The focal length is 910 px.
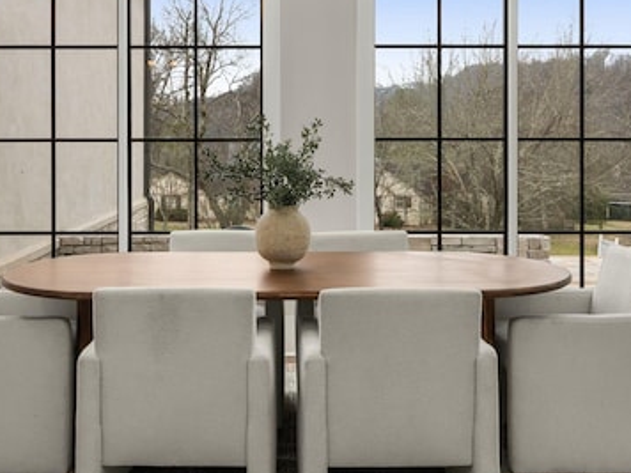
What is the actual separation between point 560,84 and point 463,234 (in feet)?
3.37

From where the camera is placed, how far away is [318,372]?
2.69m

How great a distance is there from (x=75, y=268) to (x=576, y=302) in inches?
78.9

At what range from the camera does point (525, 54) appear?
5.18 metres

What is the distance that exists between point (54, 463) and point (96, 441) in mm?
552

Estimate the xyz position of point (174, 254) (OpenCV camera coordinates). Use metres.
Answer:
(-0.61, 0.08, 3.91)

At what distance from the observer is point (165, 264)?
3.62 meters

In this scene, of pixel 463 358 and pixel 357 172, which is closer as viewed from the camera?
pixel 463 358

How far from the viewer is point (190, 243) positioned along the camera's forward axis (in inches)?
167

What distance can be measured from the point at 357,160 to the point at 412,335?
2.53 metres

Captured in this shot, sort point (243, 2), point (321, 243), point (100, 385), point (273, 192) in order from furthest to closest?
point (243, 2) → point (321, 243) → point (273, 192) → point (100, 385)

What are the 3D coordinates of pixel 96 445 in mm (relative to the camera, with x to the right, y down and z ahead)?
(-644, 613, 2695)

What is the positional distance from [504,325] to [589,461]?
0.57 meters

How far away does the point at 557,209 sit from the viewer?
527 cm

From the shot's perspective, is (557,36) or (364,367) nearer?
(364,367)

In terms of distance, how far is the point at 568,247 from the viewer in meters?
5.28

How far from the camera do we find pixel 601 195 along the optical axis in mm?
5276

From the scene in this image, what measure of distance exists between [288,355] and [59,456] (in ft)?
6.96

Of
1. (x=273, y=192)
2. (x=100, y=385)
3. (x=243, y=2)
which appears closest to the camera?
(x=100, y=385)

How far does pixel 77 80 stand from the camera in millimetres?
5160

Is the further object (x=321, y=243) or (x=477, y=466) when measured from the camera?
(x=321, y=243)

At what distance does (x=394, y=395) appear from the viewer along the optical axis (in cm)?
271

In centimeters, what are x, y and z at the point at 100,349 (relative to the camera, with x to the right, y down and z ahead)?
(-63, 33, 268)
